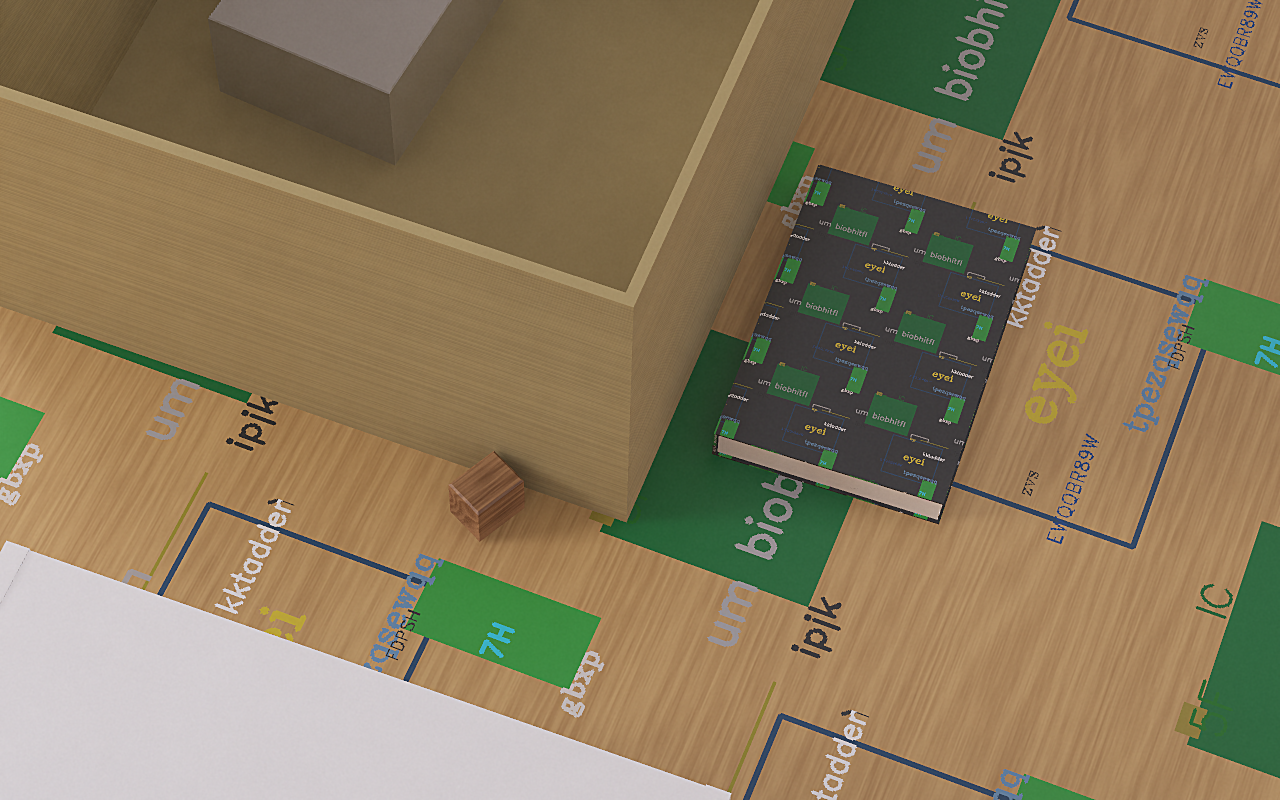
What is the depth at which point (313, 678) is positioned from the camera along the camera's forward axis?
4.352ft

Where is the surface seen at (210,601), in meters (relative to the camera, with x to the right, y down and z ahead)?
(-0.232, 0.109, 1.634)

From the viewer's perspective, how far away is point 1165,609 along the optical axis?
164.3 cm

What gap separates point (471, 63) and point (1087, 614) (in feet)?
1.64

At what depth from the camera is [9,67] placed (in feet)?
5.44

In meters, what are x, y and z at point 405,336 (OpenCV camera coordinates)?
(-0.123, -0.033, 1.582)

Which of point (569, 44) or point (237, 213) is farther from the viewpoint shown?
point (569, 44)

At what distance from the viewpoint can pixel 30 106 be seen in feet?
5.01

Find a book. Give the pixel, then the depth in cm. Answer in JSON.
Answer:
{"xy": [875, 343], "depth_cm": 169.8}

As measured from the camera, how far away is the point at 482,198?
176.8 cm

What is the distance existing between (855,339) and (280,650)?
19.00 inches

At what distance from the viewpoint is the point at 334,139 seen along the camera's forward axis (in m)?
1.79

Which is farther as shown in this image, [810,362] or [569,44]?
[569,44]

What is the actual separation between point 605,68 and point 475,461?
285 mm

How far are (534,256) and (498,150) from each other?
0.256 feet

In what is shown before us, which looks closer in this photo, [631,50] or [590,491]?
[590,491]

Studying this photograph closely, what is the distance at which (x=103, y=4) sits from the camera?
1758 millimetres

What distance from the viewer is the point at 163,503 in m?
1.66
